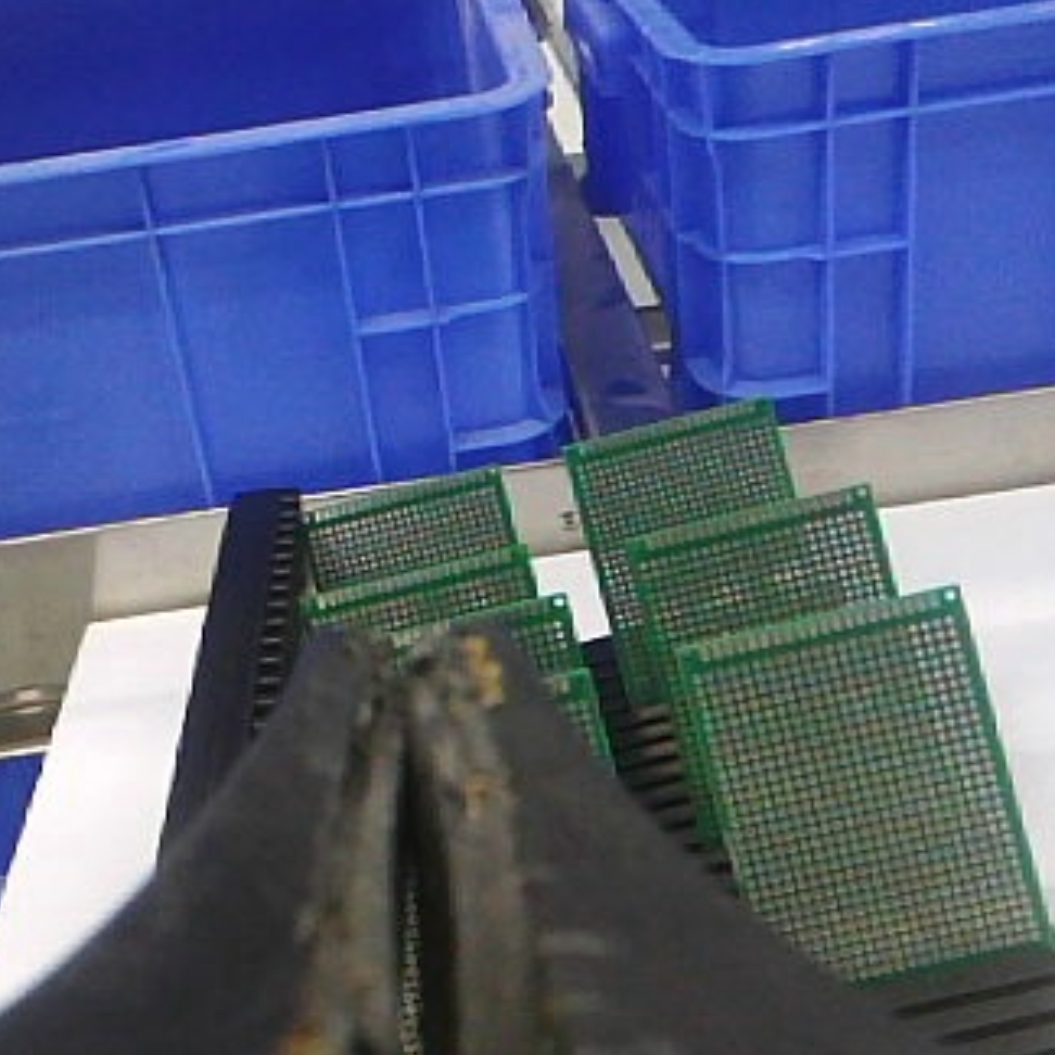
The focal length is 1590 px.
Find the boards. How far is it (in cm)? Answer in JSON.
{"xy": [854, 766], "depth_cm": 33.0}
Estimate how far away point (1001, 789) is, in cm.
32.9
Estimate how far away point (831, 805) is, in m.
0.330
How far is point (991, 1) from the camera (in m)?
0.839
